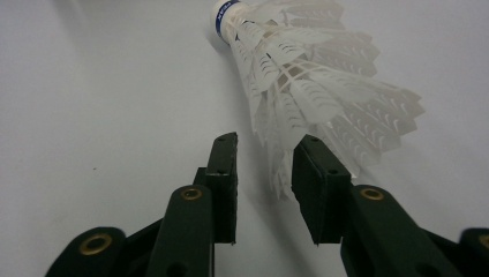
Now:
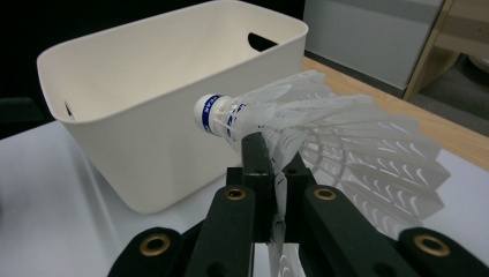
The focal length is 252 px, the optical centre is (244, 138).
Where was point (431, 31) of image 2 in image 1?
out of view
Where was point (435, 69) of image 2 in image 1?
out of view
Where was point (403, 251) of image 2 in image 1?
on the gripper
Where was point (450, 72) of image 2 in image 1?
out of view
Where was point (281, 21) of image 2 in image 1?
out of view
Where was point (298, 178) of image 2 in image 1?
on the gripper
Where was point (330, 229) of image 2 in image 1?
on the gripper
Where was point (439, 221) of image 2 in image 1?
out of view
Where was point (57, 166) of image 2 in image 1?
out of view
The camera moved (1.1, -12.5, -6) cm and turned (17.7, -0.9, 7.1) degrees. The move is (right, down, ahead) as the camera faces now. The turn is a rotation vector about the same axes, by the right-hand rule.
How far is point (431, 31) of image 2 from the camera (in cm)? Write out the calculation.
Same point in image 1: out of view, so can't triangulate
Depth by eye ~ 113.8 cm
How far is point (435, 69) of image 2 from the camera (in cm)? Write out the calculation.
Same point in image 1: out of view, so can't triangulate
Depth by eye ~ 140.9 cm
